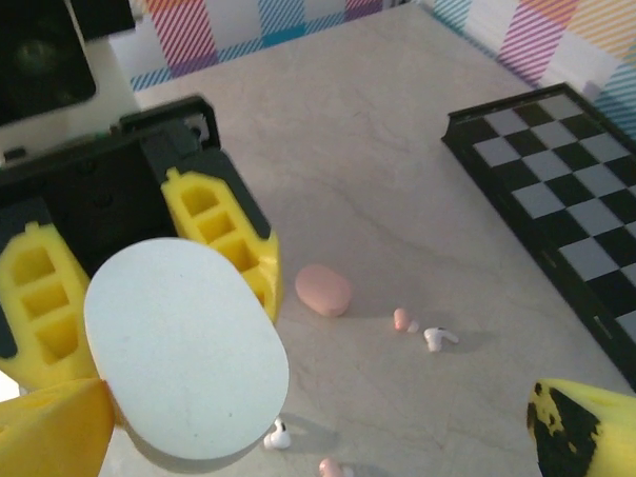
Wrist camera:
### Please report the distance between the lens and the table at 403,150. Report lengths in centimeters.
55.0

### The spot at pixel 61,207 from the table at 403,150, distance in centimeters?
46.8

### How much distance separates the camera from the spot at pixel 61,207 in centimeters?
14.2

